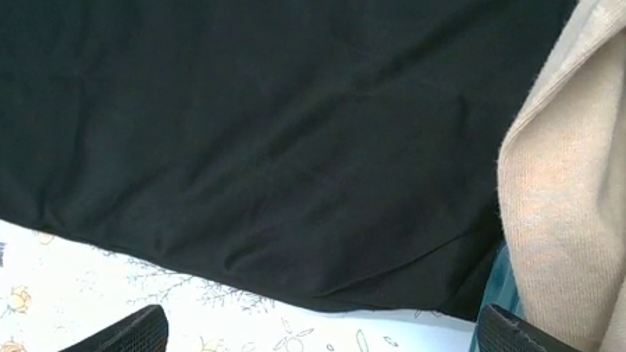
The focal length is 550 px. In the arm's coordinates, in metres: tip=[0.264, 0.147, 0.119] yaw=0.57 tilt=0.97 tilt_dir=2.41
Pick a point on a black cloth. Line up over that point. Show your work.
Black cloth: pixel (256, 102)
Spot straight below the gripper: (403, 301)
Gap right in the picture ≈ -0.076 m
Gap up in the picture ≈ 0.098 m
Picture right, in the arm's axes = (cos(yaw), sin(yaw)) = (cos(0.57), sin(0.57)) = (0.842, 0.540)
Picture up, in the arm's axes = (-sin(yaw), cos(yaw)) = (-0.540, 0.842)
Move = gap right · picture right + gap up · picture up = -0.076 · (0.842, 0.540) + 0.098 · (-0.540, 0.842) = (-0.117, 0.041) m
Goal = tip + move = (0.264, 0.147) + (-0.117, 0.041) = (0.147, 0.188) m
Distance to move = √((-0.117)² + 0.041²) = 0.124 m
Lined up before moving (within 0.02 m)? 0.124 ≥ 0.02, so no
